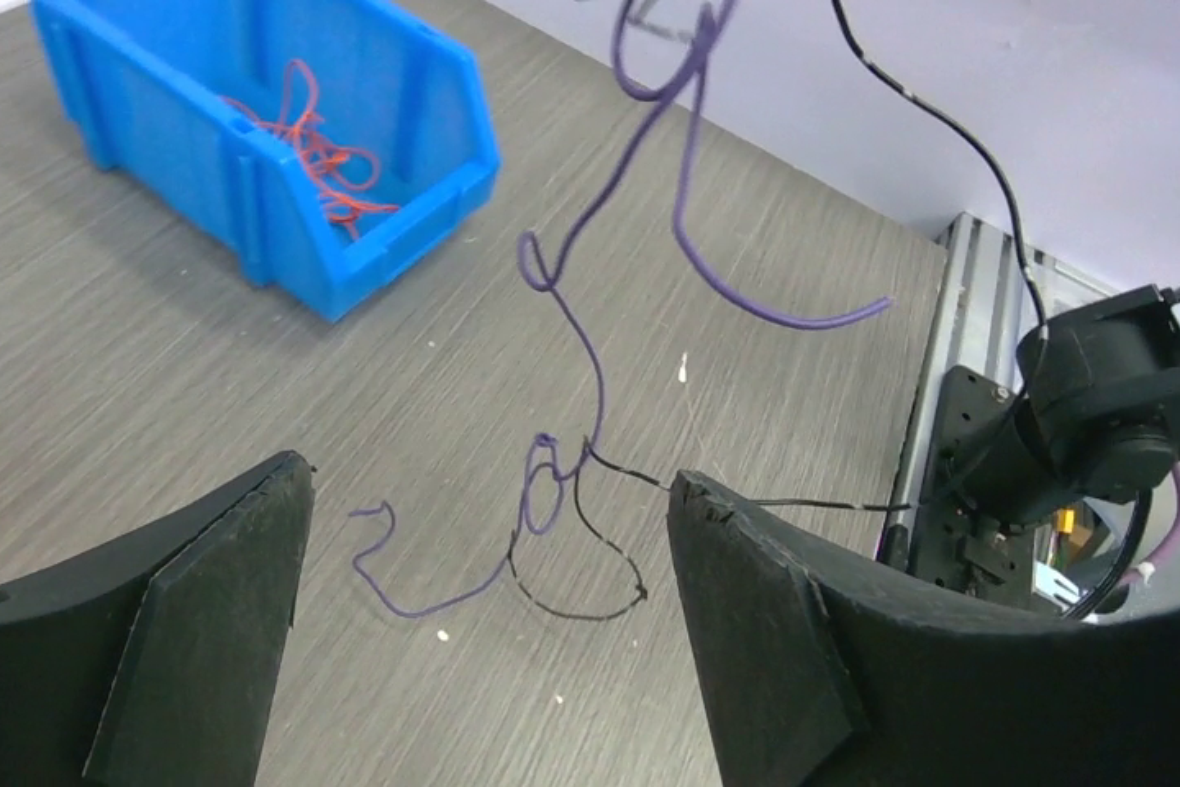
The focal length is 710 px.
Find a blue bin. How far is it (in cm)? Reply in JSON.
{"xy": [148, 58], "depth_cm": 35.0}
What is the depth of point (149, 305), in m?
0.401
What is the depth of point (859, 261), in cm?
57.0
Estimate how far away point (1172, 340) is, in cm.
33.6
